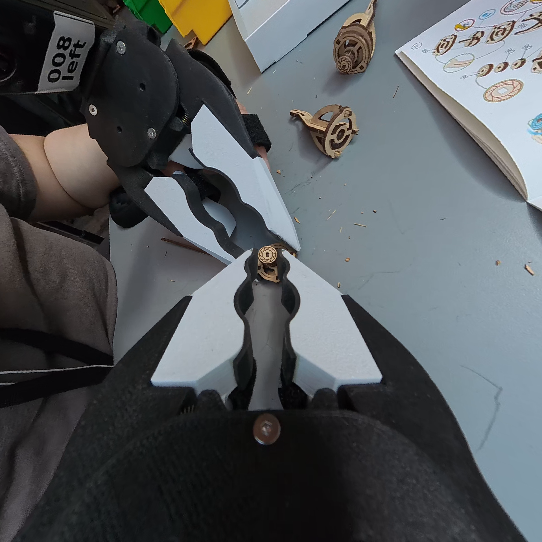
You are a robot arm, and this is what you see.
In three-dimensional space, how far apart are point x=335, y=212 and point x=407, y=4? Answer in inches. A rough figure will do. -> roughly 7 in
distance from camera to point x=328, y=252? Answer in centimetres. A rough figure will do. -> roughly 16 cm
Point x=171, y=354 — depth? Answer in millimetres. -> roughly 71 mm
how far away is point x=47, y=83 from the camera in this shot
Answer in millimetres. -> roughly 114 mm
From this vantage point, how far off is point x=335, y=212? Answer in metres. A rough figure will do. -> roughly 0.16 m
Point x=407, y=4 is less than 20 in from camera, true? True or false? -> true
